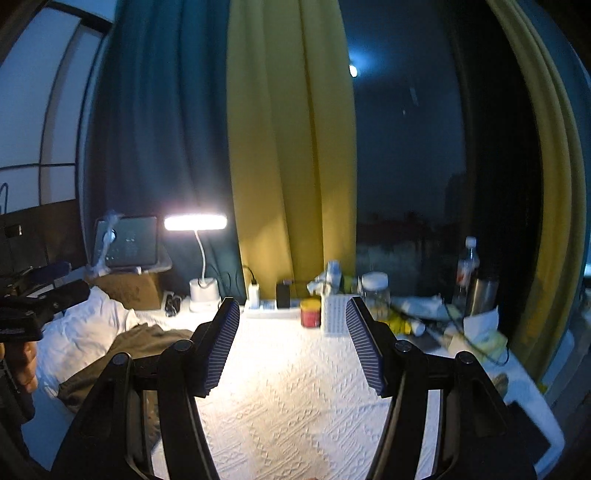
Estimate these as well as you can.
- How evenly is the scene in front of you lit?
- It is uneven, with the middle of the table brightly lit and the edges of the scene dark.
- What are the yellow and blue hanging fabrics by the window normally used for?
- covering the window
- Distance between the point at (x=374, y=281) and the surface at (x=446, y=187) please
(Unit: cm) A rough figure will do. Return JSON.
- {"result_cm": 59}
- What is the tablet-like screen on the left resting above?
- a brown box
